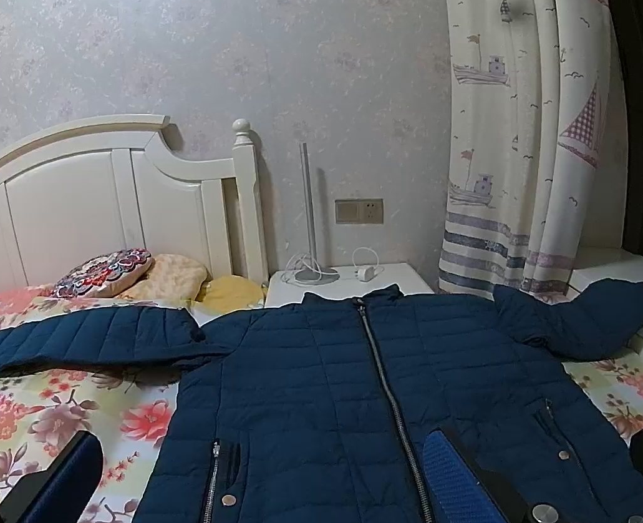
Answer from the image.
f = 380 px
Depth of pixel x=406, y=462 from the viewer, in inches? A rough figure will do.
The camera is 13 inches from pixel x=406, y=462.

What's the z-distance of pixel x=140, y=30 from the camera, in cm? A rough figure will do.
It's about 114 centimetres away.

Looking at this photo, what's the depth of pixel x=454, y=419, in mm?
I'd say 372 millimetres.

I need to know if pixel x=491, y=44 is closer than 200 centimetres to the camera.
Yes.

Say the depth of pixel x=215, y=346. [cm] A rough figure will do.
Depth: 54 centimetres.

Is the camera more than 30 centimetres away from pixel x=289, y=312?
Yes.

